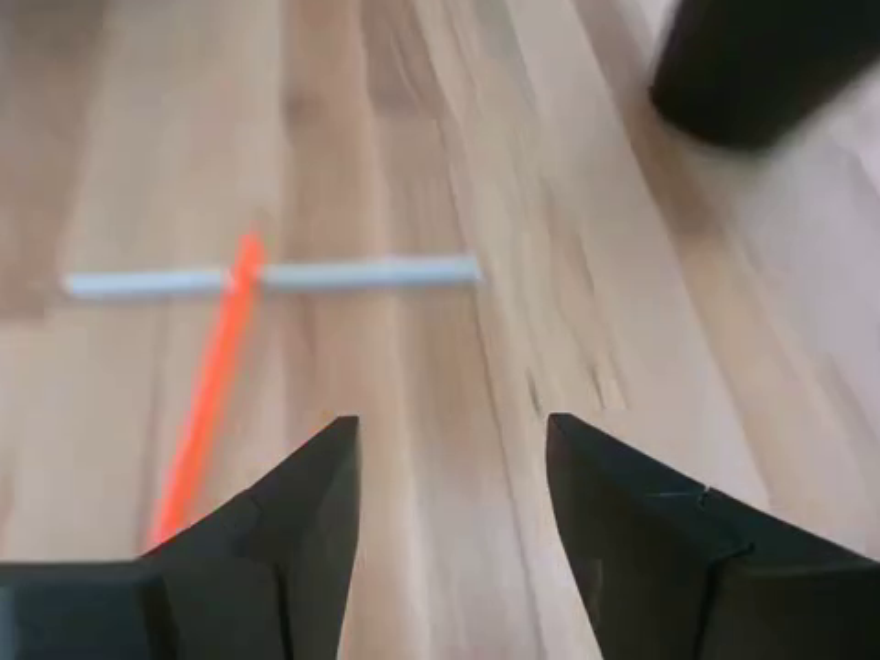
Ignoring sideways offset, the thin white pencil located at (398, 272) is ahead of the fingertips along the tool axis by 5.8 inches.
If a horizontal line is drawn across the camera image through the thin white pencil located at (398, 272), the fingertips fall below it.
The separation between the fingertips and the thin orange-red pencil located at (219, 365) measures 5.4 inches.
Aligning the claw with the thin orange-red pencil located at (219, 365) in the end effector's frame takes 3.0 inches to the left and 1.3 inches down.
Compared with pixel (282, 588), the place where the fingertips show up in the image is higher.
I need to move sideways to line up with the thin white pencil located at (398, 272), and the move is 0.4 inches to the left.
